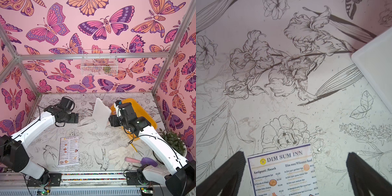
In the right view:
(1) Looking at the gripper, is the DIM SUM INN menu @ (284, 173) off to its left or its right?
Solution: Left!
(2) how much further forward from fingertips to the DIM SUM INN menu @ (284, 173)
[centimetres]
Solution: Around 8.1 centimetres to go.
